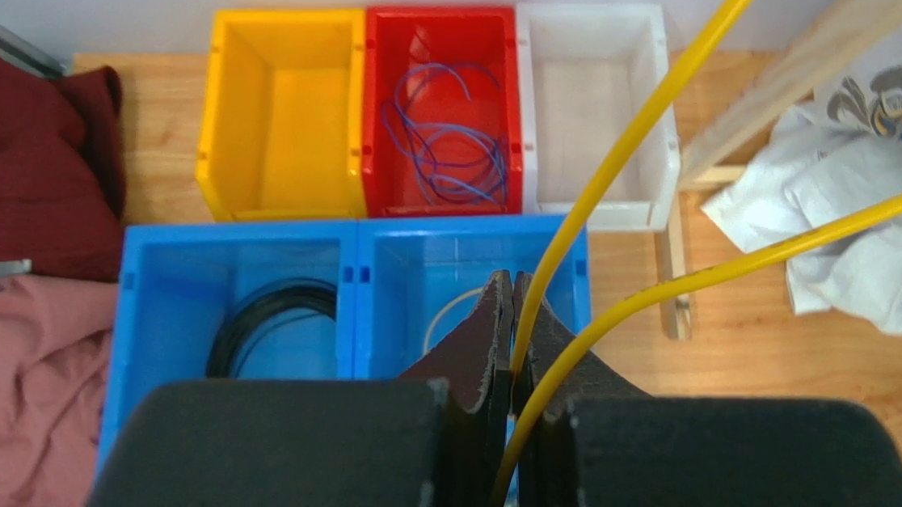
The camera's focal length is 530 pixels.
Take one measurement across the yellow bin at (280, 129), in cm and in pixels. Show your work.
Physical size ≈ 11.9 cm
Opposite edges: (204, 116), (360, 114)
Size in pixels = sqrt((360 - 204)^2 + (116 - 114)^2) = 156 px
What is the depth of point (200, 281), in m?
0.402
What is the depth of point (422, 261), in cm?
43.5
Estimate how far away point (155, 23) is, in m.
0.445
